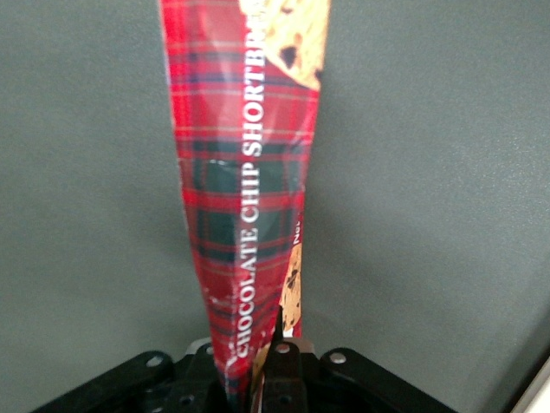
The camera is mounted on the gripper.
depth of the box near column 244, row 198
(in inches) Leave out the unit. 2.9
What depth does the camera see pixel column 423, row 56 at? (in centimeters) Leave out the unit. 16.1
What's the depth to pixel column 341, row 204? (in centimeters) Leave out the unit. 17.6
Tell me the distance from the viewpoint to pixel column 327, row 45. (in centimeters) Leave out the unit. 16.0
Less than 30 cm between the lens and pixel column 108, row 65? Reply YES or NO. YES.
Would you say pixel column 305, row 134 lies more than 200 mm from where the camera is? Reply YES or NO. NO.
